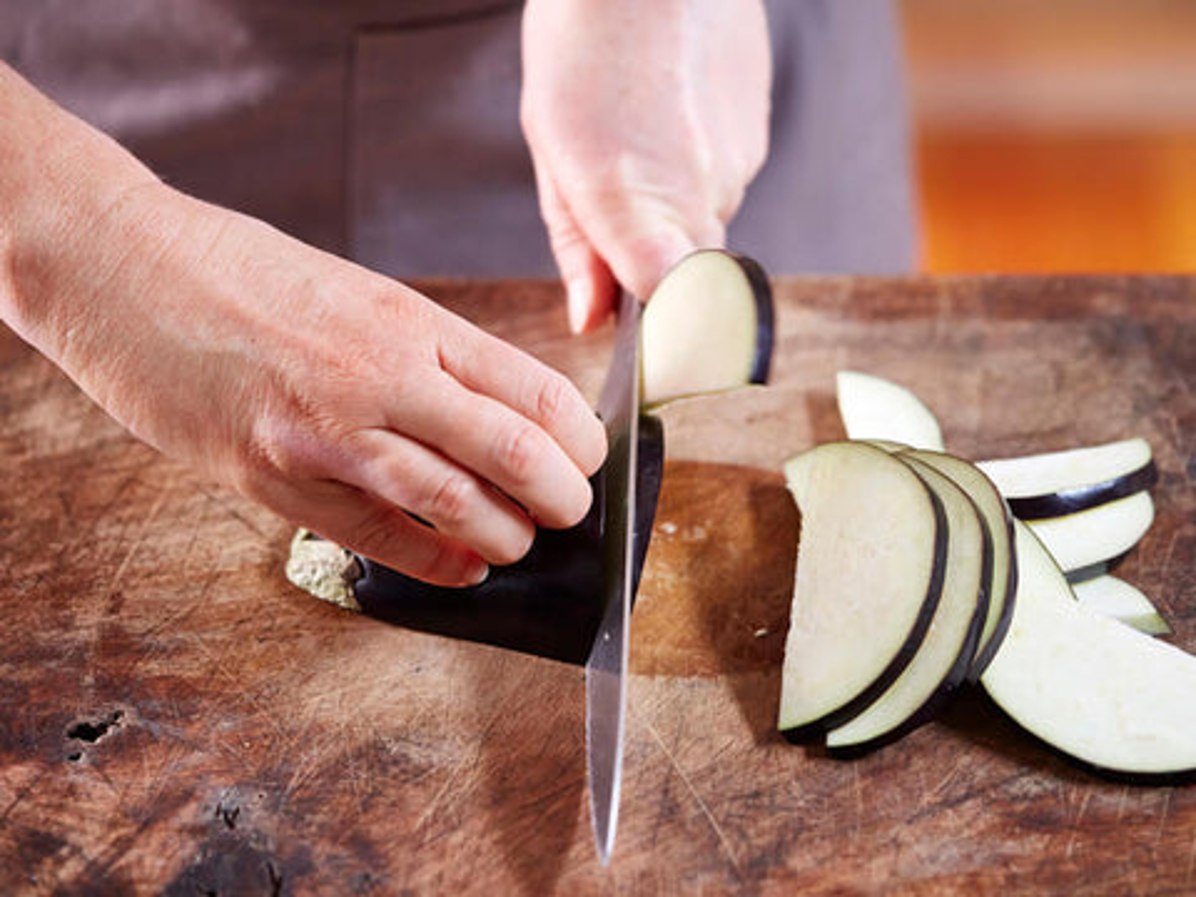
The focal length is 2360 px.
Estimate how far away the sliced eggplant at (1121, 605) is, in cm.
74.4
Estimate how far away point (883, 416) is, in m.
0.81
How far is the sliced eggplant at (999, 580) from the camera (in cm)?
70.7
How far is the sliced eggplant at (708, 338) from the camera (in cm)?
81.0
